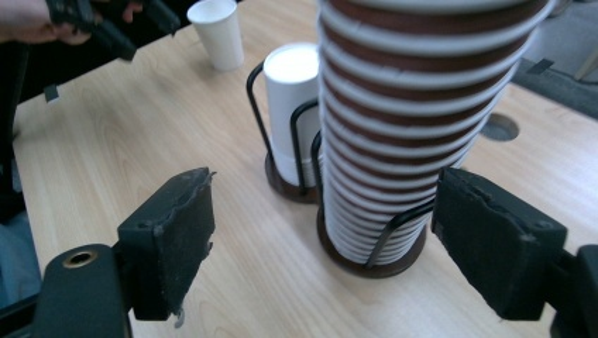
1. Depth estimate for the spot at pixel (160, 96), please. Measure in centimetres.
It's about 48.6 centimetres away.
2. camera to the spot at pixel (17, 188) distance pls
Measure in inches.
Estimated at 17.4 inches.
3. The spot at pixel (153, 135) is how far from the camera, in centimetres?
Maybe 43.3 centimetres.
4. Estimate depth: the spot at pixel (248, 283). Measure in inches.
Roughly 11.6 inches from the viewpoint.
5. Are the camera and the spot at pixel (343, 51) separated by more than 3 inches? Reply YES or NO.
YES
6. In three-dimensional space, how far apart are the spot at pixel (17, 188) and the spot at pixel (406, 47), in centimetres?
About 56.1 centimetres.
